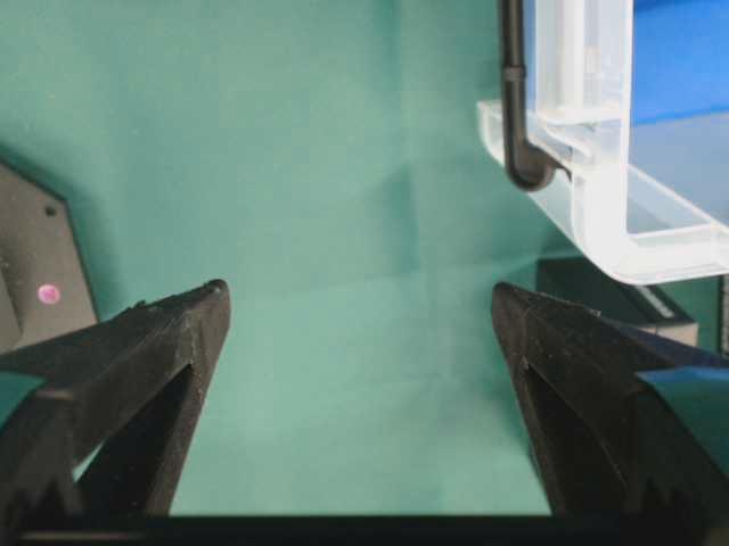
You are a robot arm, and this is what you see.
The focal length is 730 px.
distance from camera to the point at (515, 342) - 14.6cm
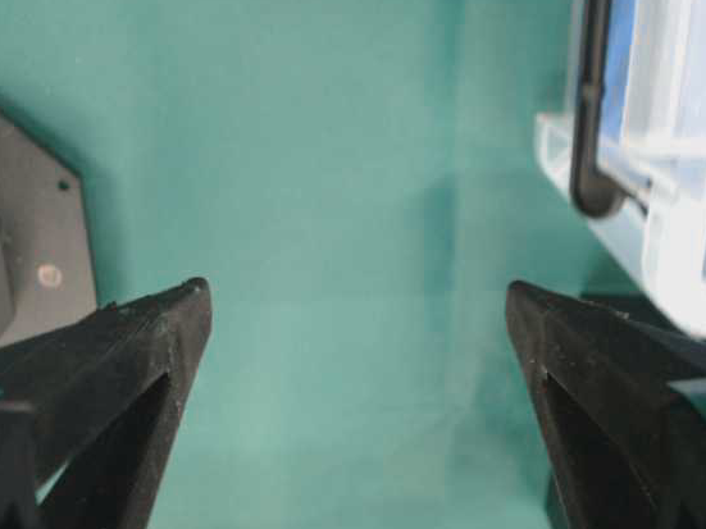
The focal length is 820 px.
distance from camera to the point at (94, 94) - 37.5cm
